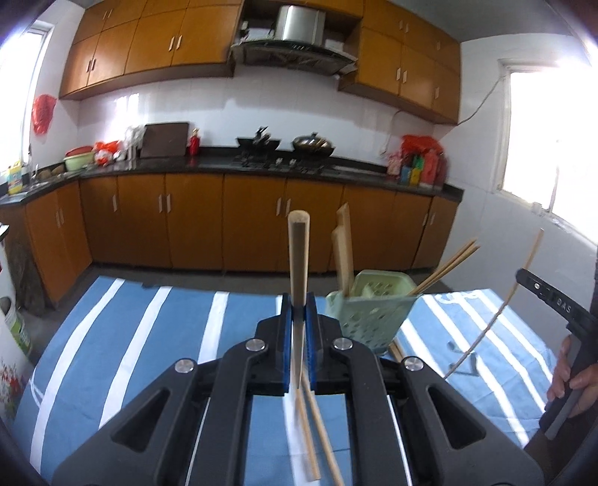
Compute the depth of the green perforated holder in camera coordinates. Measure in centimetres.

Roughly 29.6 cm.

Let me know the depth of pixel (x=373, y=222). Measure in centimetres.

Roughly 158.1 cm.

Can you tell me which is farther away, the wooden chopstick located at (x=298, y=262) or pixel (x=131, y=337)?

Pixel (x=131, y=337).

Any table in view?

Yes.

